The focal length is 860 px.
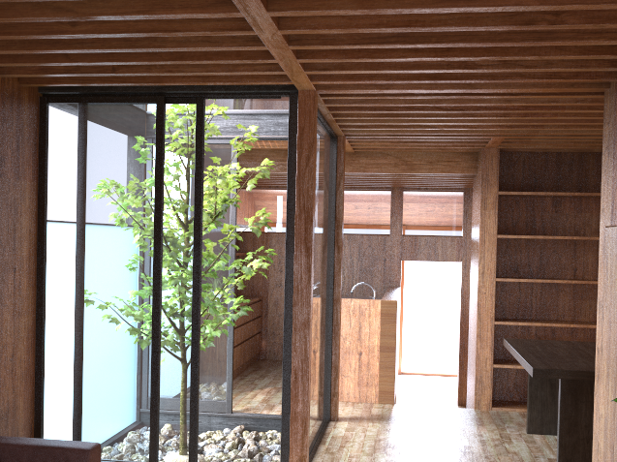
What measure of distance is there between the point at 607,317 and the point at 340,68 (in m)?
1.89

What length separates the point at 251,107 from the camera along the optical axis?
7050 millimetres

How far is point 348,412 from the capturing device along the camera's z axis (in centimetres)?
729

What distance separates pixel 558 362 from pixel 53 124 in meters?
3.45

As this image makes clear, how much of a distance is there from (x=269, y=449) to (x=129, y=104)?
2.86 meters

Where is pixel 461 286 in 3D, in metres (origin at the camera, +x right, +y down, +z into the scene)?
(1.78, 0.65, 10.10)

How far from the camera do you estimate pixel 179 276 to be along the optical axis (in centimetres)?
502

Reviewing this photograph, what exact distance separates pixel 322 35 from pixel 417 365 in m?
9.13

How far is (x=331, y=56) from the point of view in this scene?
4.04 metres

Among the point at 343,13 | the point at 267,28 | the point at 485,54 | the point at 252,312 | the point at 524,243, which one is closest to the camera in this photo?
the point at 343,13

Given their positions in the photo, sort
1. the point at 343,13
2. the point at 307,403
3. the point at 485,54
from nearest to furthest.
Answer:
the point at 343,13 < the point at 485,54 < the point at 307,403

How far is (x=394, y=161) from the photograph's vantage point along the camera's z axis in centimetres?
815

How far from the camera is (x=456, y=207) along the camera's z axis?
10.2m

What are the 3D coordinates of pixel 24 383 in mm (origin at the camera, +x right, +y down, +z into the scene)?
(-1660, 889, 4918)

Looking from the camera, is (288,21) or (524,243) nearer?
(288,21)

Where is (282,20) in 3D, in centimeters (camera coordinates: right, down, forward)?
(-11, -85, 350)

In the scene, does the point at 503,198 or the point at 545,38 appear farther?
the point at 503,198

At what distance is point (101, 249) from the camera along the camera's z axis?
5.03 meters

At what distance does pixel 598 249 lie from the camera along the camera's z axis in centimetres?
787

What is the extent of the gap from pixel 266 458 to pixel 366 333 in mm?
1988

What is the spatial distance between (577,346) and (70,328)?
3.70 meters

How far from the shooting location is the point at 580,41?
3636 millimetres

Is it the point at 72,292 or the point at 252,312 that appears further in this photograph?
the point at 252,312
